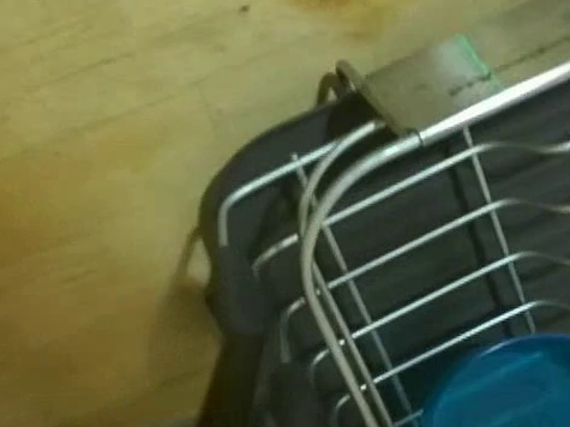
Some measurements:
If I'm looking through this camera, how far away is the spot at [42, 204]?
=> 40.9 centimeters.
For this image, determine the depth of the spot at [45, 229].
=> 41.4 centimeters.
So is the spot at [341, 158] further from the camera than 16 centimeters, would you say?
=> Yes.
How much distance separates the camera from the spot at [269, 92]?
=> 40.8 centimeters.
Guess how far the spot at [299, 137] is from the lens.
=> 38.3 centimeters.
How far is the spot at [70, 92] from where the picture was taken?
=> 39.1 centimeters.
